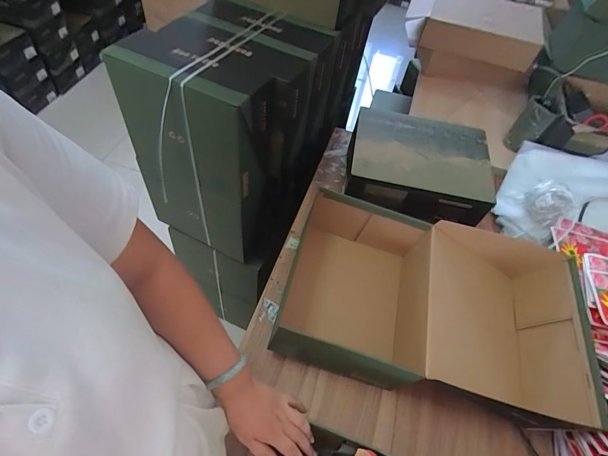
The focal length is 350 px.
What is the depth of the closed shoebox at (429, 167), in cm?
86.5
